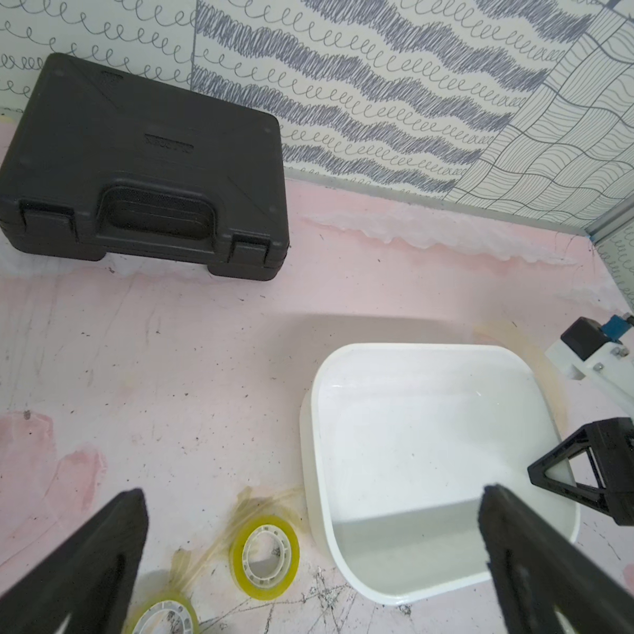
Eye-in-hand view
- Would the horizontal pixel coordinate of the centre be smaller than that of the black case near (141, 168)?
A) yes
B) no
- B)
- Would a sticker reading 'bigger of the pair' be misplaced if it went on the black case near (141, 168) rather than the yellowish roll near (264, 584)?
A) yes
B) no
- B)
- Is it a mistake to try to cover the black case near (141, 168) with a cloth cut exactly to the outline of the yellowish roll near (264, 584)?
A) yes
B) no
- A)
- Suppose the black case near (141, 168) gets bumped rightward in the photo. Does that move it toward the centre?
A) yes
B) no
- A)
